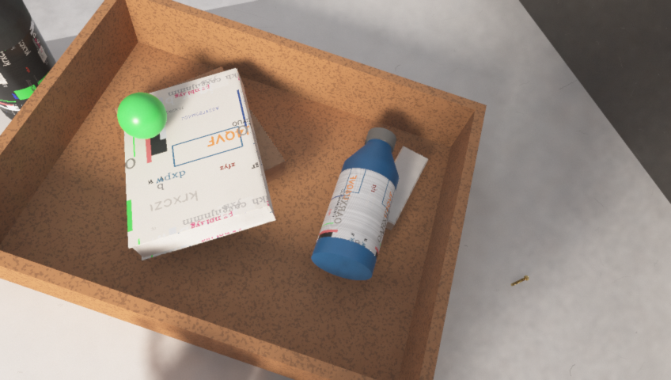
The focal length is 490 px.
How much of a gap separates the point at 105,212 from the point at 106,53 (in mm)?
169

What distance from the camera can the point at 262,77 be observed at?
0.555 metres

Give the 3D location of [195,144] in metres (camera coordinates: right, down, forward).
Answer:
(-0.130, -0.042, 0.457)

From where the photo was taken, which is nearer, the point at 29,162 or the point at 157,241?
the point at 157,241

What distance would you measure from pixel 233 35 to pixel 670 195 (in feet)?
1.720

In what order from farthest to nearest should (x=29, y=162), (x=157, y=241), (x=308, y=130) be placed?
(x=308, y=130) → (x=29, y=162) → (x=157, y=241)

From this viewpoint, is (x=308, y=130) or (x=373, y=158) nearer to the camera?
(x=373, y=158)

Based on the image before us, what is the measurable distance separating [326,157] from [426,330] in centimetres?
21.8

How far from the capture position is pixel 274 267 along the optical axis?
1.544ft

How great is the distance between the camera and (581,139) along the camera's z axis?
1.959 feet

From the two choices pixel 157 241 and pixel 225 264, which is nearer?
pixel 157 241

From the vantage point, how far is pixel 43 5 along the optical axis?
149.8 centimetres

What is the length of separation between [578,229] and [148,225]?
44.2cm

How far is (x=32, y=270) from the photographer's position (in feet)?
1.214

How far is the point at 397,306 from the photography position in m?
0.470

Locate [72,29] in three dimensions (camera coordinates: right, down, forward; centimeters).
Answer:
(-78.8, -48.0, 147.4)

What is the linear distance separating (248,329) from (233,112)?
20.3 cm

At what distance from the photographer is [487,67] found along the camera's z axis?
2.062ft

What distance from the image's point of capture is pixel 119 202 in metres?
0.479

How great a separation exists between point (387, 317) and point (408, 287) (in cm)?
3.7

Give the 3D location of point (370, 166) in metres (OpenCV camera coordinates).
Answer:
(0.032, -0.021, 0.452)

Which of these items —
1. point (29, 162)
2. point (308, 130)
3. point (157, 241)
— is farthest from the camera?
point (308, 130)

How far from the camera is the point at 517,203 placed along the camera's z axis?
0.544 m
